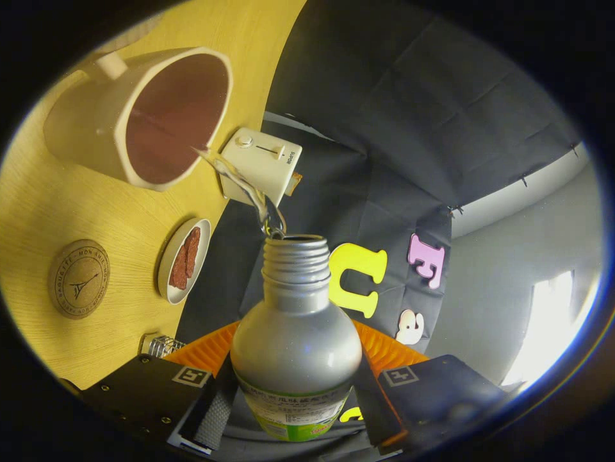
camera range to the bottle:
7.4 cm.
measured distance pixel (346, 172) to pixel (419, 125):
51.2 cm.
